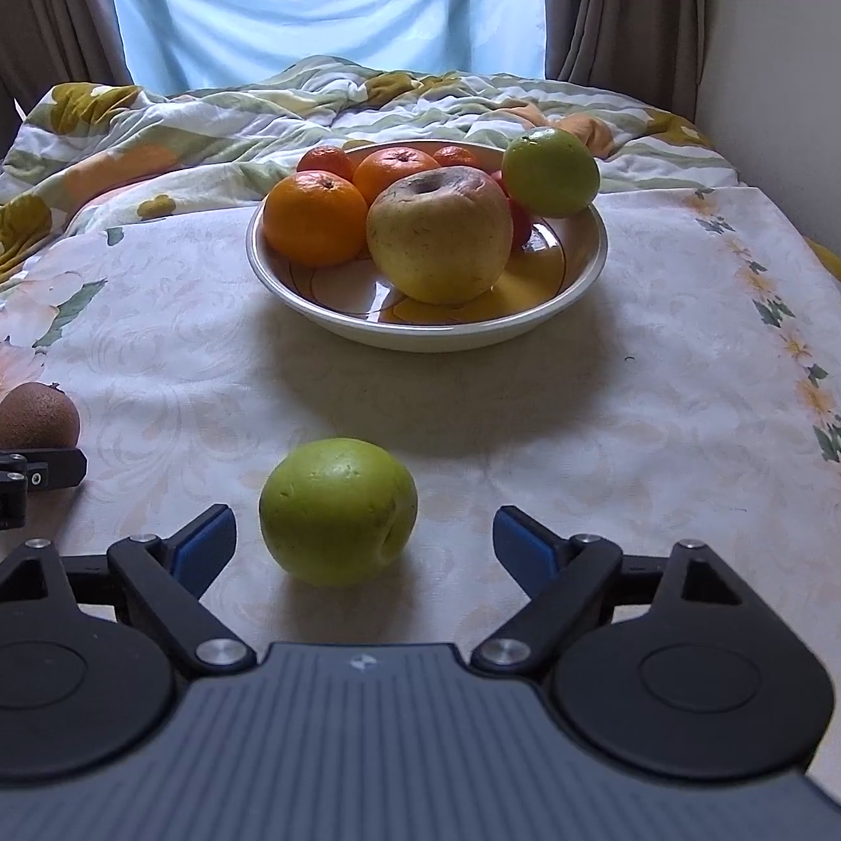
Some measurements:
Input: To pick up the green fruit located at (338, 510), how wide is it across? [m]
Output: 0.045 metres.
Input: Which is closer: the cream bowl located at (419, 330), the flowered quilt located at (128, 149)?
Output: The cream bowl.
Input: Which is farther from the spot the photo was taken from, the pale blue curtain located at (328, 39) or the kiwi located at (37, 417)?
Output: The pale blue curtain.
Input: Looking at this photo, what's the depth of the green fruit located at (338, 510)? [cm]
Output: 12.1 centimetres.
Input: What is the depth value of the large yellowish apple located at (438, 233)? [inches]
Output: 7.7 inches.
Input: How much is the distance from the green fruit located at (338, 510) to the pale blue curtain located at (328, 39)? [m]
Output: 1.488 metres.
